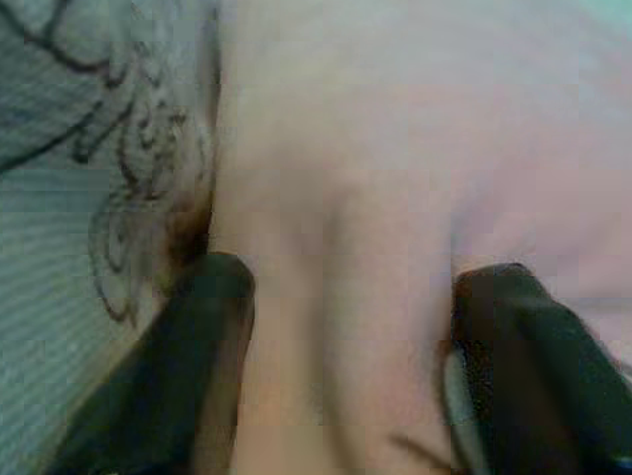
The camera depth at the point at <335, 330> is 9 cm.
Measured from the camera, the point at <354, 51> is 16 cm away.
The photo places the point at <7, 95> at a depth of 7 cm.
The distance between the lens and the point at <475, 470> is 8 cm.
